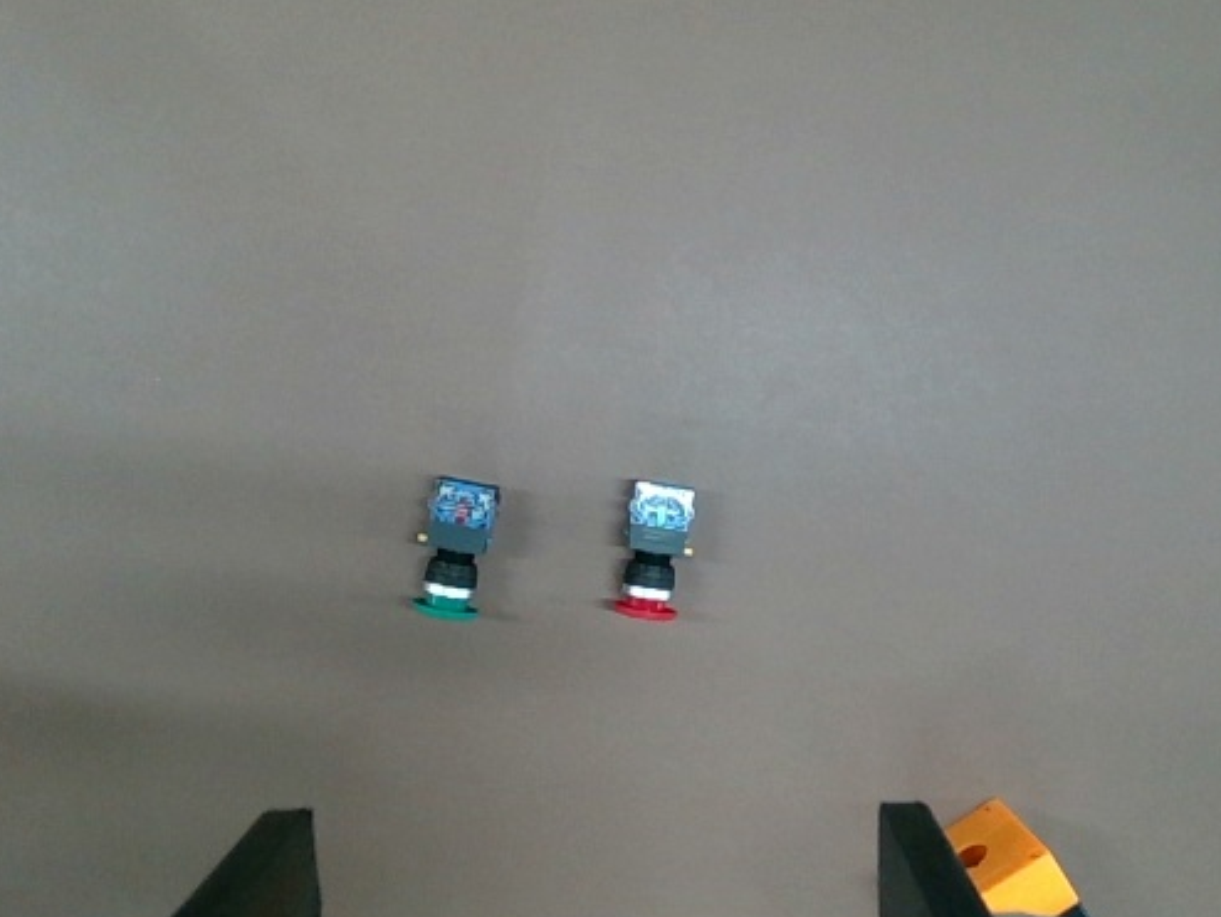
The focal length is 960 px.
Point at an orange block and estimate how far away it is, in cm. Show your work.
Pixel: (1014, 871)
Endpoints: (974, 812), (1043, 915)
Apparent span = sqrt((1043 - 974)**2 + (915 - 812)**2) = 124 px
True span ~ 7.2 cm
Depth = focal length * true span / apparent span = 960 * 7.2 / 124 = 55.7 cm
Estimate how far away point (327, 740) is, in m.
0.56
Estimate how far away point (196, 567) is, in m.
0.55
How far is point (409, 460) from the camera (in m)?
0.56
